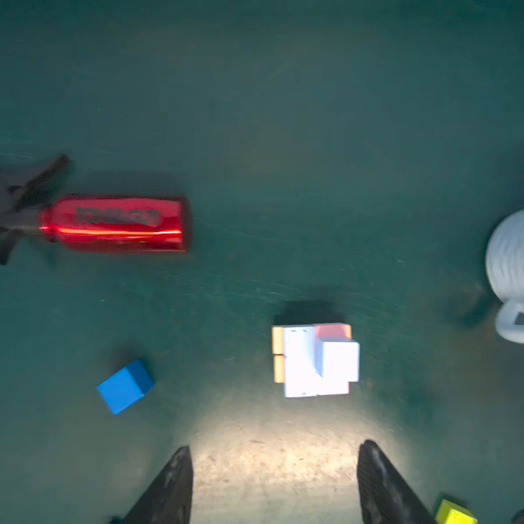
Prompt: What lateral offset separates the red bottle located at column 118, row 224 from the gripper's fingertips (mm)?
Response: Relative to the jaws, the side-to-side position of the red bottle located at column 118, row 224 is 125 mm to the left.

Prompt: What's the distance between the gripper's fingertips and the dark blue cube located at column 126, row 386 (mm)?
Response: The distance separating the dark blue cube located at column 126, row 386 from the fingertips is 212 mm.

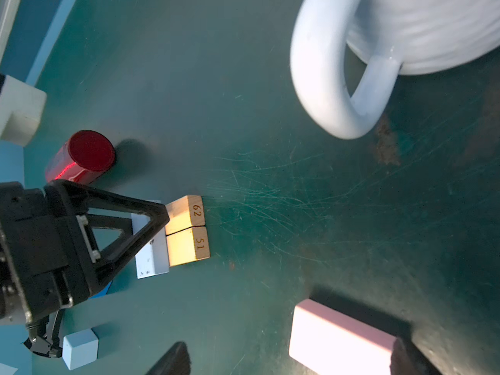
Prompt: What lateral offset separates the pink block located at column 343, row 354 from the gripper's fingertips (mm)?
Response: Relative to the jaws, the side-to-side position of the pink block located at column 343, row 354 is 33 mm to the right.

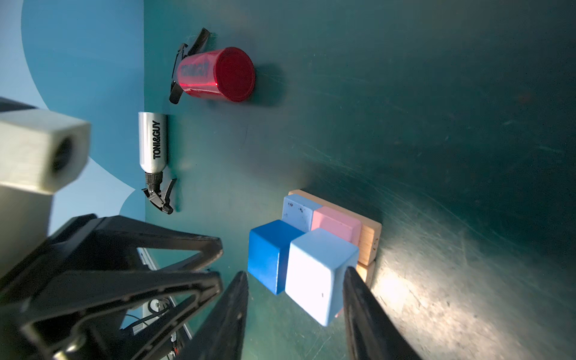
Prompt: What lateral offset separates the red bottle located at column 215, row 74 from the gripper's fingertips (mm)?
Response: Relative to the jaws, the side-to-side position of the red bottle located at column 215, row 74 is 66 mm to the left.

